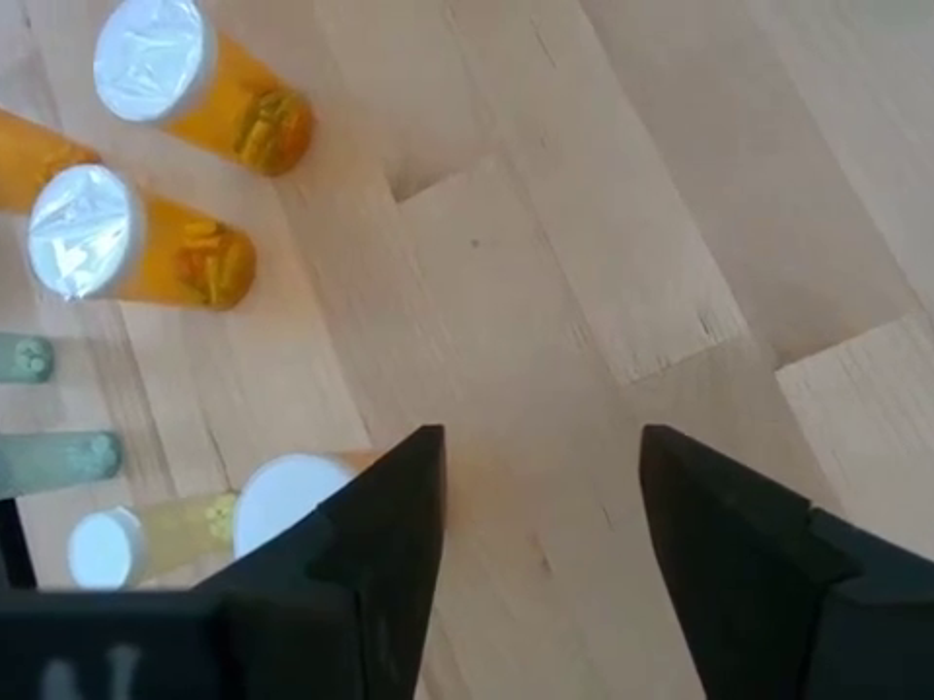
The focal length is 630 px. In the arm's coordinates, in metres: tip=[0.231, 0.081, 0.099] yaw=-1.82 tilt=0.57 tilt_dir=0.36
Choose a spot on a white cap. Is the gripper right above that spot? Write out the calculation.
White cap: at (154, 65)
Where the gripper would land: (641, 438)
Gap right in the image ≈ -0.137 m
Gap up in the image ≈ 0.117 m
Image right, in the arm's axes = (cos(yaw), sin(yaw)) = (cos(-1.82), sin(-1.82)) = (-0.247, -0.969)
Image up, in the arm's axes = (-sin(yaw), cos(yaw)) = (0.969, -0.247)
Move = gap right × image right + gap up × image up = -0.137 × (-0.247, -0.969) + 0.117 × (0.969, -0.247) = (0.147, 0.104) m
New position = tip + move = (0.231, 0.081) + (0.147, 0.104) = (0.378, 0.185) m
Length of the move = √(0.147² + 0.104²) = 0.180 m
Lined up (within 0.02 m)? 0.180 ≥ 0.02, so no
